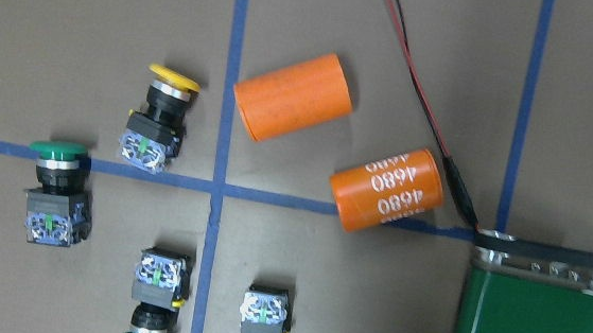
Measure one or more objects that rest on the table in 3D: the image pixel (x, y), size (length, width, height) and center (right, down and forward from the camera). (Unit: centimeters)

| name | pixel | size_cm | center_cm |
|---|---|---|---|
| green push button switch | [47, 150] | [3.3, 1.4, 3.6] | [-17.9, -1.0, 40.6] |

